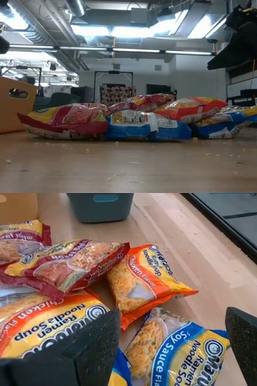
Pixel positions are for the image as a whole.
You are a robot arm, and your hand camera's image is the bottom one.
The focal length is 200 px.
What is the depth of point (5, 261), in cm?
28.0
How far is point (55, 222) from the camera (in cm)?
41.5
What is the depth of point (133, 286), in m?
0.260
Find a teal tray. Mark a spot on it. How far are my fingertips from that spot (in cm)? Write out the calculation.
Where the fingertips would meet: at (173, 319), depth: about 10.9 cm
Teal tray: at (99, 197), depth: about 38.2 cm
Forward = object depth - fingertip depth = 38.2 - 10.9 = 27.3 cm
Right of the fingertips: about -11.5 cm
Down from the fingertips: about -18.9 cm
Straight-line distance = sqrt(forward^2 + right^2 + down^2) = sqrt(27.3^2 + (-11.5)^2 + (-18.9)^2) = 35.1 cm
